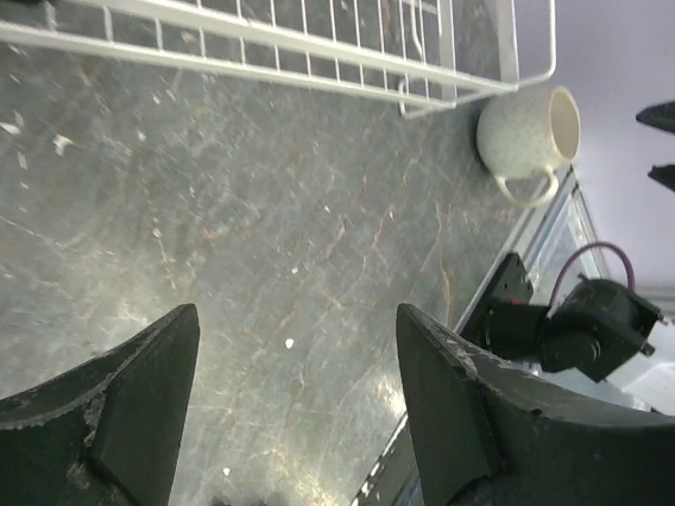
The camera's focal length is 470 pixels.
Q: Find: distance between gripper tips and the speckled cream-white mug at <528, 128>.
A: 40.9 centimeters in a straight line.
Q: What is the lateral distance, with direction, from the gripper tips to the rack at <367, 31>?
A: Best guess: 6.4 centimeters to the right.
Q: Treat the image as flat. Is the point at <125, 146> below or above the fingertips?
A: In the image, the point at <125, 146> is above the fingertips.
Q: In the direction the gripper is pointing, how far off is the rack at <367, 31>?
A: Close to 33.5 centimeters.
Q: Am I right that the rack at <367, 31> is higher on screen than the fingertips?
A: Yes.
